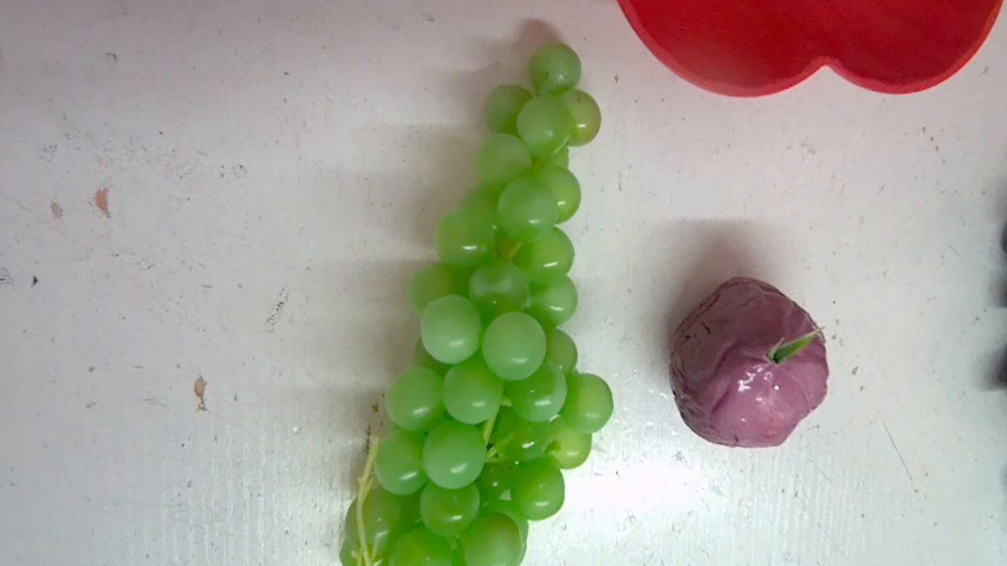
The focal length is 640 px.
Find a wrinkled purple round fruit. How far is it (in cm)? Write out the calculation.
Position in the image: (746, 351)
Edges: (689, 426), (802, 309)
Apparent size = √((802 - 689)² + (426 - 309)²) = 163 px
Physical size ≈ 5.7 cm
Depth = focal length × physical size / apparent size = 640 × 5.7 / 163 = 22.4 cm
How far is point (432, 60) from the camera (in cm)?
22.1
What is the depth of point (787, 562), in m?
0.298
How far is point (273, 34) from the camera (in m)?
0.206
